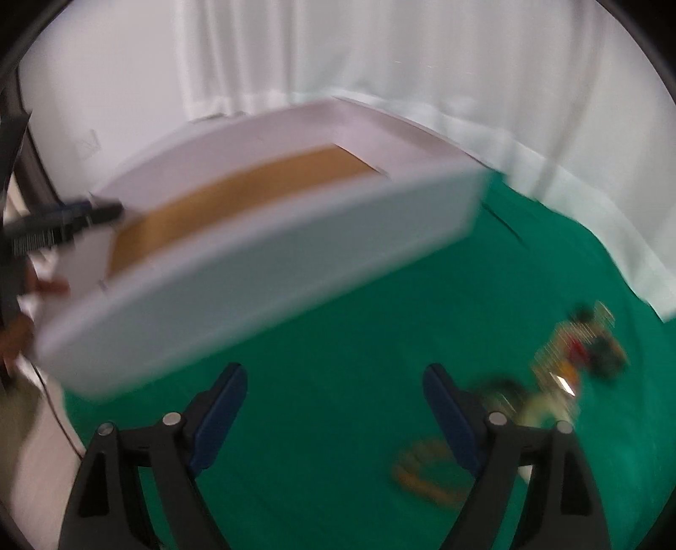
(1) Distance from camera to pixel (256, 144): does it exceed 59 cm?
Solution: No.
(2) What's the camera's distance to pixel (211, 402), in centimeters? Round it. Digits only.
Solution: 8
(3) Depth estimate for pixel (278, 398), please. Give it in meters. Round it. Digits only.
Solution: 0.18
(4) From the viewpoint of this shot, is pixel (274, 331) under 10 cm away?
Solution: No.
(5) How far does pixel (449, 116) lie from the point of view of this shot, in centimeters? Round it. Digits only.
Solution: 36
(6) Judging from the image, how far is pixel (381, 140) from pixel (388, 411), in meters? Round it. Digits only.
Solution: 0.34
